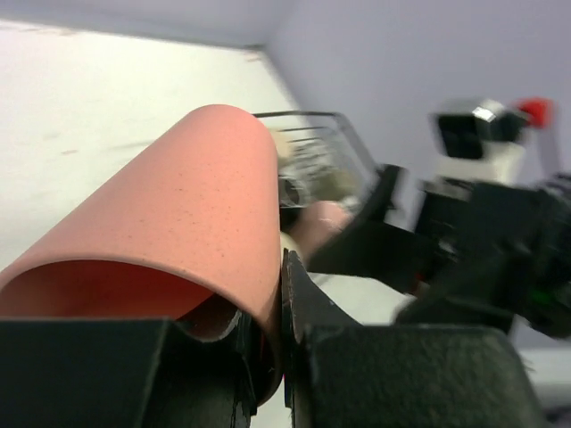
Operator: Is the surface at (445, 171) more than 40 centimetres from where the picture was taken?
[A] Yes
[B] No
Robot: B
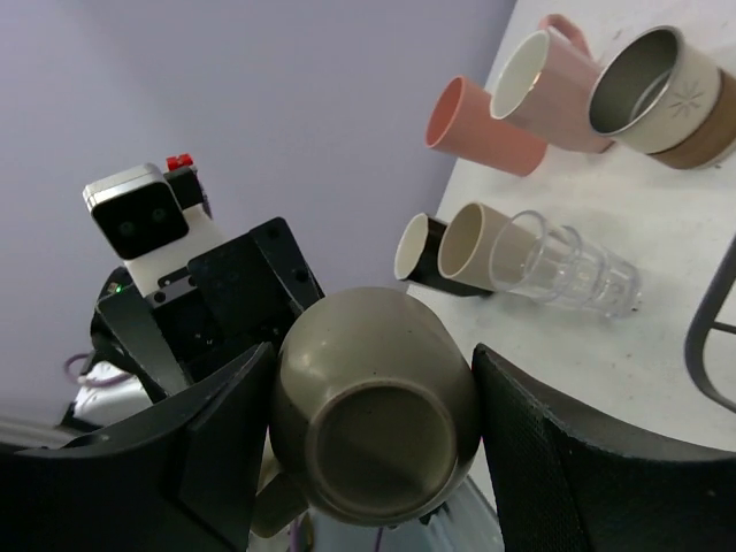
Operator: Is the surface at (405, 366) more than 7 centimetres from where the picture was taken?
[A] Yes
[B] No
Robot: A
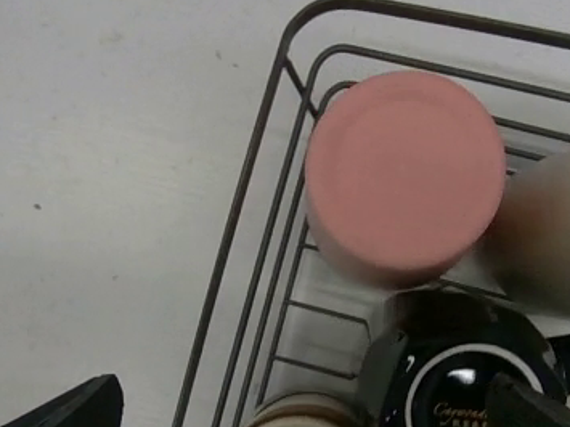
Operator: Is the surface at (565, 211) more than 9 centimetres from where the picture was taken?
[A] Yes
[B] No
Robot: A
